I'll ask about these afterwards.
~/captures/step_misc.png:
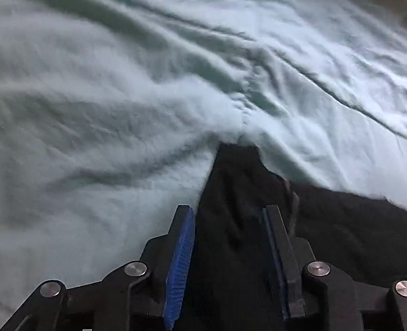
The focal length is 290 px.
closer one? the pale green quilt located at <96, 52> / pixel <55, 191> Pixel <55, 191> is closest.
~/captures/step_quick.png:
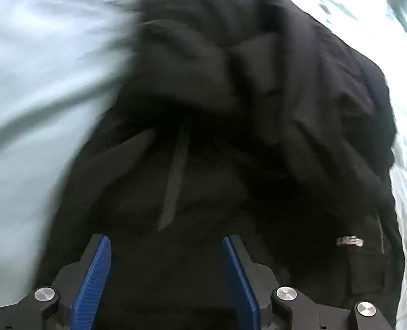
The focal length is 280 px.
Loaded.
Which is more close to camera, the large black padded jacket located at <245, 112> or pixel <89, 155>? Closer: pixel <89, 155>
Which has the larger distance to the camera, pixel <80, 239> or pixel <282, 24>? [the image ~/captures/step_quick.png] Pixel <282, 24> lies farther out.
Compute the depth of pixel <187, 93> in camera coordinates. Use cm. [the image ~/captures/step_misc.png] Roughly 26.5 centimeters.
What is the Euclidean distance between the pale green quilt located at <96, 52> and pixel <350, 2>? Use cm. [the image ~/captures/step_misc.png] approx 40.9 centimeters
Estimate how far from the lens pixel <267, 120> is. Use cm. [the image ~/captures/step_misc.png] I'd estimate 28.2 centimeters.
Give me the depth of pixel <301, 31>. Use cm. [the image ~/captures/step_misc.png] 33.7 centimeters from the camera.
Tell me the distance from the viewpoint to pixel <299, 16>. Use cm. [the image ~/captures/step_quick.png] It's roughly 28.3 centimeters from the lens.
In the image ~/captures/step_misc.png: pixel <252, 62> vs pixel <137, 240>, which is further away The more distant is pixel <252, 62>.
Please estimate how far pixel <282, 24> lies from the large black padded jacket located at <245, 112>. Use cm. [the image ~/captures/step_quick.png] Roughly 11.9 centimeters in a straight line.
